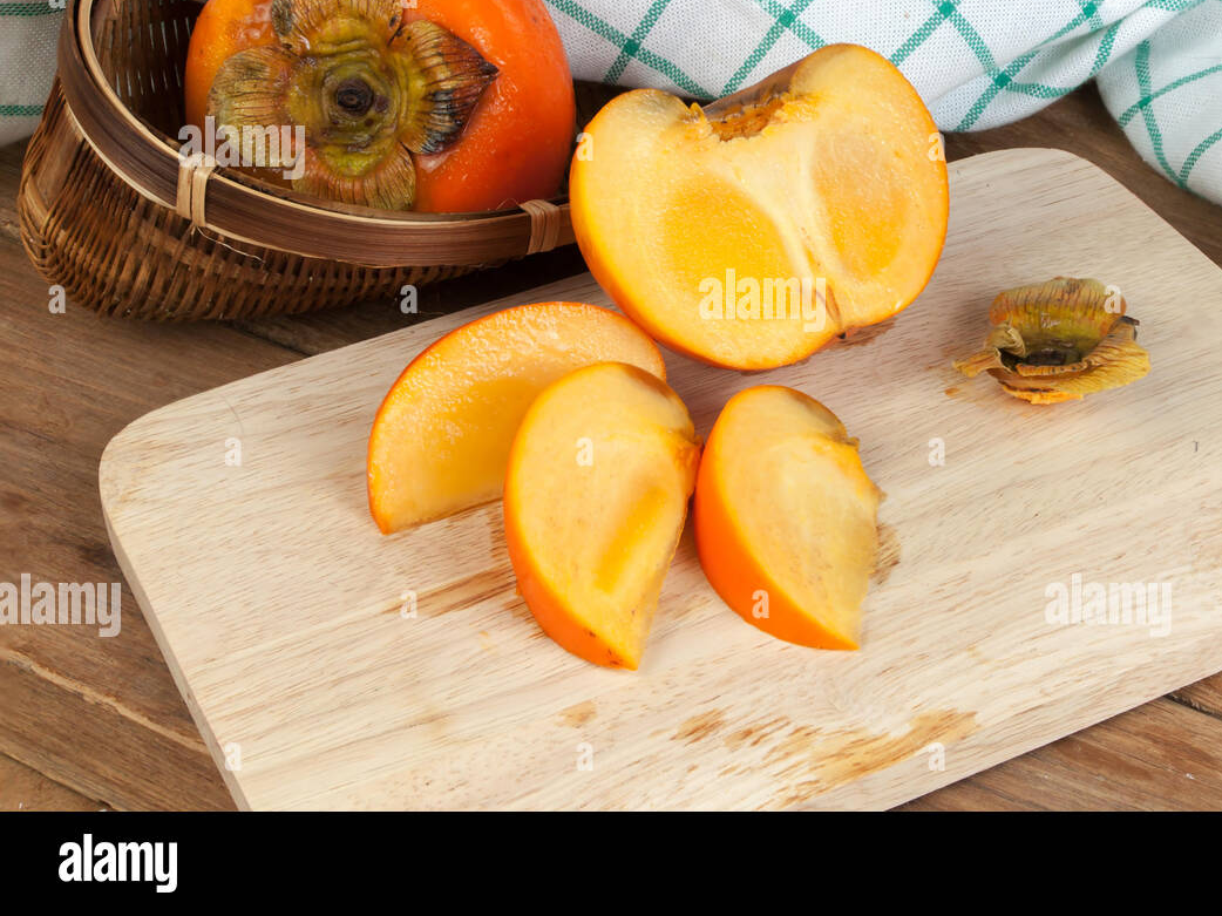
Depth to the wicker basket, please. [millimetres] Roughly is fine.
About 441 mm from the camera.
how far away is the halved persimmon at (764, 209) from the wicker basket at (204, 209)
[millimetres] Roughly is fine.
My estimate is 109 mm.
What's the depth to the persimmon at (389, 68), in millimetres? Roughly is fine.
Maybe 462 mm.
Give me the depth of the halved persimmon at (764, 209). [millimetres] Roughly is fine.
448 mm from the camera.
